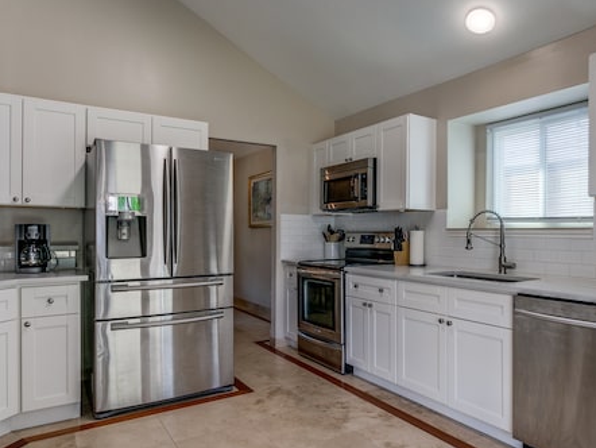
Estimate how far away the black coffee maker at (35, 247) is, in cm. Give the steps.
Opposite edges: (33, 223), (33, 271)
Real span: about 34.3 cm
Apparent span = 271 - 223 = 48 px
Focal length: about 430 px
Distance = focal length * real span / apparent span = 430 * 34.3 / 48 = 307.3 cm
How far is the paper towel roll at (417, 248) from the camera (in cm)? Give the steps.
Opposite edges: (417, 229), (417, 266)
Real span: about 32.0 cm
Apparent span = 266 - 229 = 37 px
Distance = focal length * real span / apparent span = 430 * 32.0 / 37 = 371.9 cm
